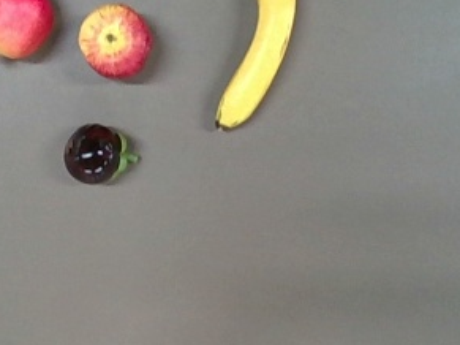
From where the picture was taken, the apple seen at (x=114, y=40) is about 0.579 meters away.
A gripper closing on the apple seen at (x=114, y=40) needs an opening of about 0.069 meters.
